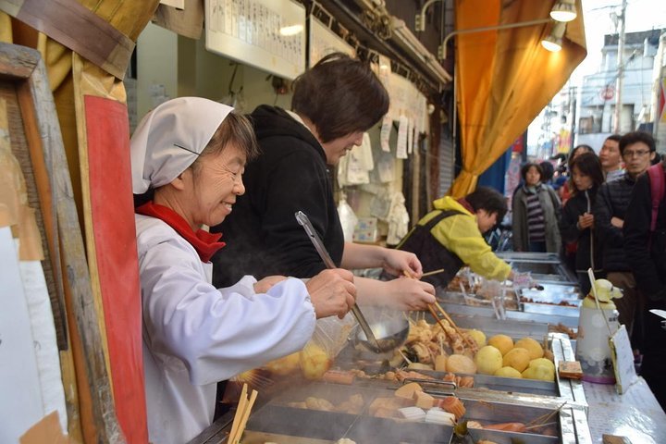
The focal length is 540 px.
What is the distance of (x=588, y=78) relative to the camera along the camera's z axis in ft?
52.8

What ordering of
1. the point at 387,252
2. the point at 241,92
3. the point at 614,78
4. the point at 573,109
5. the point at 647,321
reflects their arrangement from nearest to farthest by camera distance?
1. the point at 387,252
2. the point at 647,321
3. the point at 241,92
4. the point at 614,78
5. the point at 573,109

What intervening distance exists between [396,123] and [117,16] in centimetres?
638

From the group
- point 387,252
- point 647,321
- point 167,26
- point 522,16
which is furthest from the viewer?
point 522,16

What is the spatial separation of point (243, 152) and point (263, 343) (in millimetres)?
649

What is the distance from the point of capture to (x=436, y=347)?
279 centimetres

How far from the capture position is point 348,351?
2650mm

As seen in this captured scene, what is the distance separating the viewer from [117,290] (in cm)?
104

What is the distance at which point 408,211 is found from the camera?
911 cm

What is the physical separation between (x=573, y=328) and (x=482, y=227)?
1.44 meters

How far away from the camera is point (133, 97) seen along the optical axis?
4.80 metres

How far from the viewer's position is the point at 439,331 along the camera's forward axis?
2.98 metres

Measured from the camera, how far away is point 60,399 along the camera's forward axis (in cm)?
87

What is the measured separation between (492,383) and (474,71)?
717cm

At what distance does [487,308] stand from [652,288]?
138 cm

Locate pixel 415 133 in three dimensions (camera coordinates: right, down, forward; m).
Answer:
(1.17, -1.25, 7.60)

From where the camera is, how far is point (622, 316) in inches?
201

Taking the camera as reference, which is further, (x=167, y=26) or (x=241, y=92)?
(x=241, y=92)

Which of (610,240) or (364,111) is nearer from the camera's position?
(364,111)

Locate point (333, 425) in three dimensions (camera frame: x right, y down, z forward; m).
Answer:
(0.00, 0.71, 1.87)

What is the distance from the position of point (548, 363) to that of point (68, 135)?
7.24ft

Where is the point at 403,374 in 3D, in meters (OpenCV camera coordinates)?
(0.31, 0.67, 2.35)

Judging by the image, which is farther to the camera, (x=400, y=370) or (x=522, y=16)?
(x=522, y=16)
